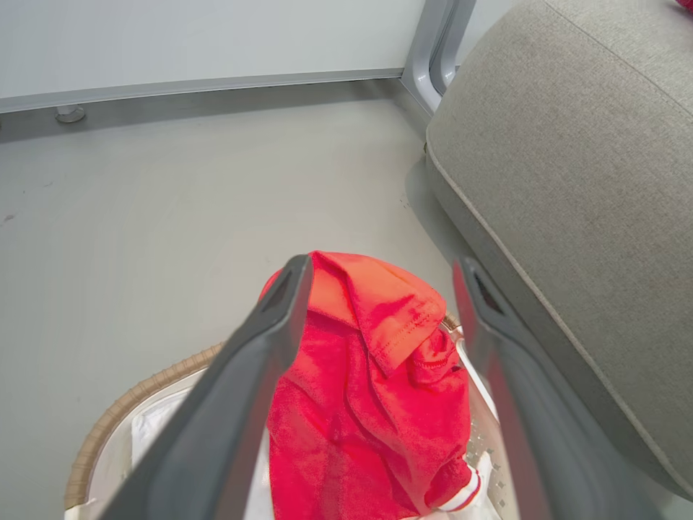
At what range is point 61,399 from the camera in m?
0.356

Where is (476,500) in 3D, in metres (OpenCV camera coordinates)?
(0.107, 0.198, 0.283)

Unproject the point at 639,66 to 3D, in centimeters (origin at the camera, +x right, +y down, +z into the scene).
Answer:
(25.1, -16.6, 27.2)

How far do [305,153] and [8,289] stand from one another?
16.39 inches

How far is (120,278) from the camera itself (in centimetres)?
42.6

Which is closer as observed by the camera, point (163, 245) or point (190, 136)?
point (163, 245)

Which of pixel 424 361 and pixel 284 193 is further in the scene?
pixel 284 193

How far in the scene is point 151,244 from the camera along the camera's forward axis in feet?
1.494

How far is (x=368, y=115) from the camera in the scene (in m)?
0.676

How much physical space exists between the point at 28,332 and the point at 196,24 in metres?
0.410

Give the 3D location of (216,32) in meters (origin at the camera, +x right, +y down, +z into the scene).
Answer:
(-0.173, -0.305, 0.471)

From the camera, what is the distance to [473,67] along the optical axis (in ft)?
1.274

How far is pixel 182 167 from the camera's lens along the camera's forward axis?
526mm

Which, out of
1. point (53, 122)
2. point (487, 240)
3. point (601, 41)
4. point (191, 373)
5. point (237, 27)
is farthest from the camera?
point (53, 122)

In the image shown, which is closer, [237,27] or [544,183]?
[544,183]

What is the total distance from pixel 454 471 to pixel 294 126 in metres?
0.562

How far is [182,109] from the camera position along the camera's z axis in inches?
23.04

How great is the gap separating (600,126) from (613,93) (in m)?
0.029

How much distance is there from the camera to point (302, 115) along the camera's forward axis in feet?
2.090

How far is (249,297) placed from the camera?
1.457ft

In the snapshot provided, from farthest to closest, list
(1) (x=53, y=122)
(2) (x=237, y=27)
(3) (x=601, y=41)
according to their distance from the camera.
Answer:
(1) (x=53, y=122) → (2) (x=237, y=27) → (3) (x=601, y=41)

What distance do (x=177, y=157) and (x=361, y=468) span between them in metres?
0.479

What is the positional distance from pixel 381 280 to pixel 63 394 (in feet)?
1.112
